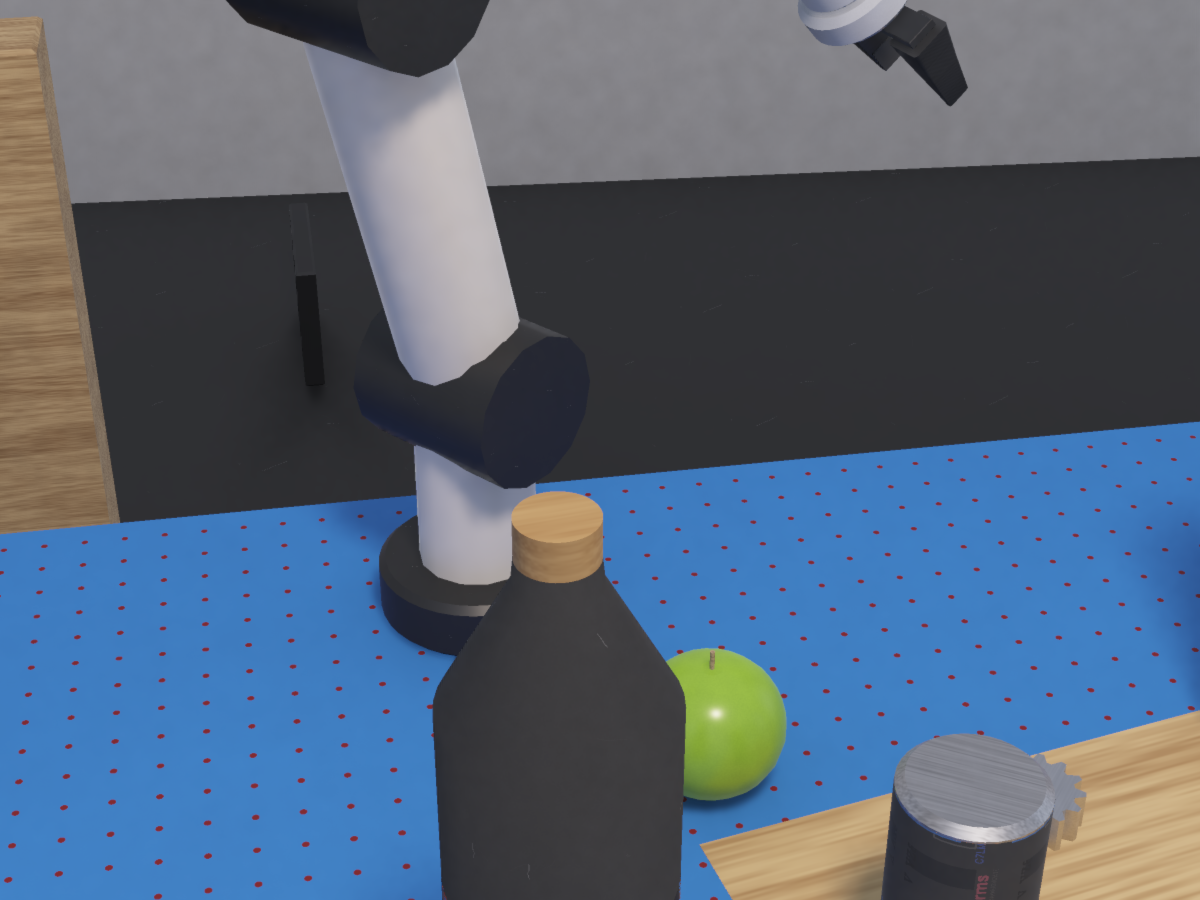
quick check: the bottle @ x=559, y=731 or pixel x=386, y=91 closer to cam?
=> The bottle @ x=559, y=731.
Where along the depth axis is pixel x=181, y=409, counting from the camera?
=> ~3071 mm.
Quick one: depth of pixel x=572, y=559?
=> ~634 mm.
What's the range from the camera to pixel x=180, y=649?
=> ~1086 mm.
